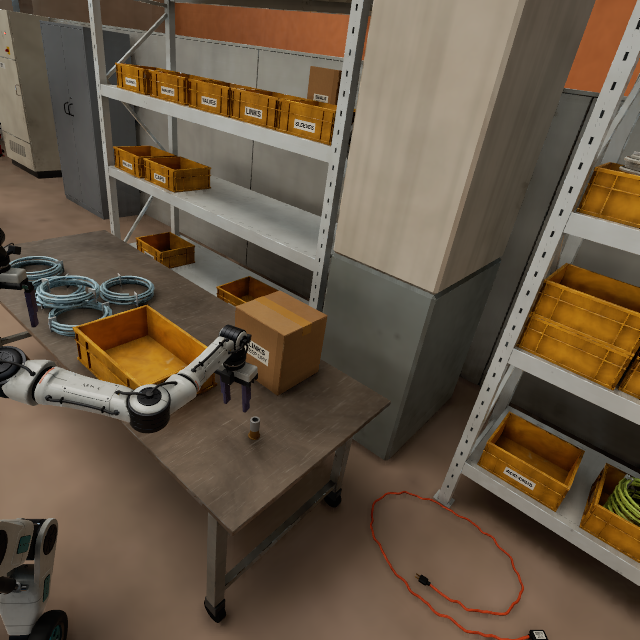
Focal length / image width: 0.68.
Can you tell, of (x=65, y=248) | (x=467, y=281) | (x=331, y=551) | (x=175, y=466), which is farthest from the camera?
(x=65, y=248)

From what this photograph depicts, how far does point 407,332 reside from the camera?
2002 mm

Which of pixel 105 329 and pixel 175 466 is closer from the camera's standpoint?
pixel 175 466

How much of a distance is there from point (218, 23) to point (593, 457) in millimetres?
12641

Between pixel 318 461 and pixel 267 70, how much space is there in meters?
3.157

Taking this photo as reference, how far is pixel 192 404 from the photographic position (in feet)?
5.108

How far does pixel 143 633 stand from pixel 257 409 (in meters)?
0.856

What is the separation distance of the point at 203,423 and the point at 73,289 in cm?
114.4

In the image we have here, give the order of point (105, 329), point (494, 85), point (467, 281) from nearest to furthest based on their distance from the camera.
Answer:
1. point (494, 85)
2. point (105, 329)
3. point (467, 281)

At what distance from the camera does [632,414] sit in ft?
4.965

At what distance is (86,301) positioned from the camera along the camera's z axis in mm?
1893

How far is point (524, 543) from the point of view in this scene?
6.694ft

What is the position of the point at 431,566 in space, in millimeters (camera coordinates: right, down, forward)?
(476, 1052, 1880)

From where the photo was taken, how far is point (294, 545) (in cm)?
187.7

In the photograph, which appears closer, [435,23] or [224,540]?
[224,540]

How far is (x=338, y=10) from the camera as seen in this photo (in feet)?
7.679

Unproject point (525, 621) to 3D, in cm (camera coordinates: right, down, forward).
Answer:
(80.9, 118.7, 173.5)

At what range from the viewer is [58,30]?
426.5 centimetres

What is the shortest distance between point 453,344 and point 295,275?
1.863 meters

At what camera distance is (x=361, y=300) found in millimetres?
2116

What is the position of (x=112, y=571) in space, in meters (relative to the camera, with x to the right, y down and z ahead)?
(-0.793, 0.962, 1.684)

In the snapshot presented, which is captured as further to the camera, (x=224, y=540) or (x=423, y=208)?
(x=423, y=208)

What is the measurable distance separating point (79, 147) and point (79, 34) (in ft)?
3.550
